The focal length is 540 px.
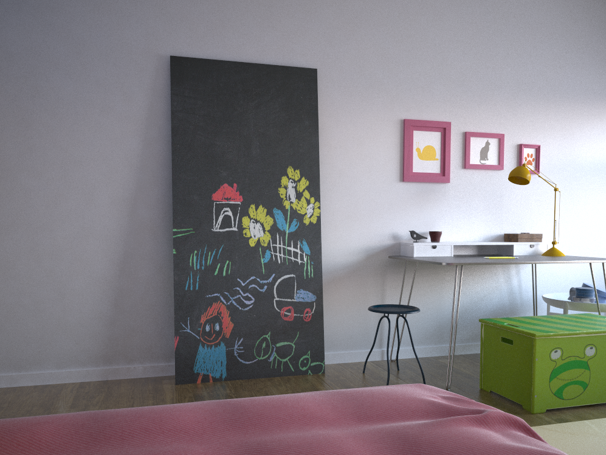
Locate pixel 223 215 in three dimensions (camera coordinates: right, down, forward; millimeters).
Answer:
(-500, -77, 3386)

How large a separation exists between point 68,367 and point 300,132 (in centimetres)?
208

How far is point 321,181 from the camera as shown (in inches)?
146

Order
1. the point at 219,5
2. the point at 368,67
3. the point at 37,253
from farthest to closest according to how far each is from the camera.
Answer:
the point at 368,67 > the point at 219,5 > the point at 37,253

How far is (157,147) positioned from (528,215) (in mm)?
2806

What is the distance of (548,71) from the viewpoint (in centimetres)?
424

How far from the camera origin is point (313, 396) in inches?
61.1

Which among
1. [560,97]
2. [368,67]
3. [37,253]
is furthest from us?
[560,97]

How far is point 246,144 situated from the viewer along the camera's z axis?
3.47 metres

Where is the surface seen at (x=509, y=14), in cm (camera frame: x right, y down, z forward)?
(154, -158, 413)

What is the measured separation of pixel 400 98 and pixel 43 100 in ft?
7.62

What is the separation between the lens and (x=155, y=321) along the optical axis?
339cm

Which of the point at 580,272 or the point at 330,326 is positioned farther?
the point at 580,272

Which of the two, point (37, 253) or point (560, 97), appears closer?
point (37, 253)

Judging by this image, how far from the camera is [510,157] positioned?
4.14m

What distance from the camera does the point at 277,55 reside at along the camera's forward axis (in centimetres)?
362

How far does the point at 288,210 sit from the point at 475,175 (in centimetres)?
151

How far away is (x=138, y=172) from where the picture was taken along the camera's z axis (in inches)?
132

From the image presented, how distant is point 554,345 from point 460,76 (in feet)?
6.98

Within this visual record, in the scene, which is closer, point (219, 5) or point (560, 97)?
point (219, 5)

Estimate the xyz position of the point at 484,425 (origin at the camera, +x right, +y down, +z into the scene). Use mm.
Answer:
(459, 499, 1335)

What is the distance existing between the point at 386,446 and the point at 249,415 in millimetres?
377

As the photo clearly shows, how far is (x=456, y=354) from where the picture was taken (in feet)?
13.1
